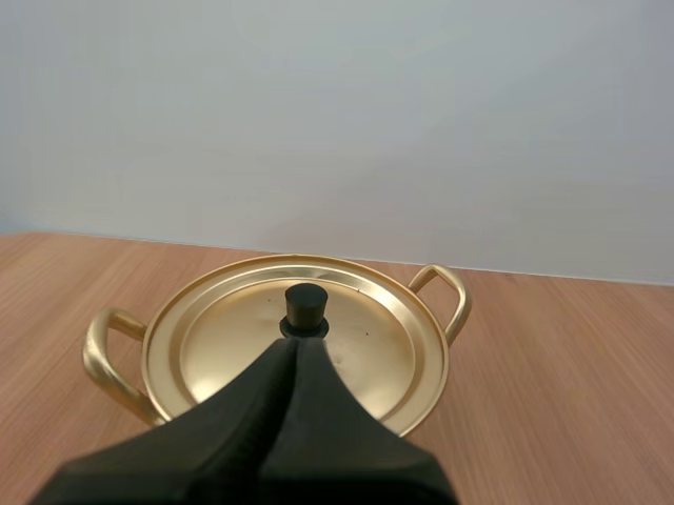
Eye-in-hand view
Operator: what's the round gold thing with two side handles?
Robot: a pot with its lid on
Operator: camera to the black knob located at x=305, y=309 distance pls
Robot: 21.6 centimetres.
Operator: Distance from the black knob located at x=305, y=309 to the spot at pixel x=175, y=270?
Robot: 23.2 centimetres.
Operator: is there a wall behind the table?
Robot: yes, a plain pale one
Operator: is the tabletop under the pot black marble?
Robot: No, the tabletop is brown with a wood grain.
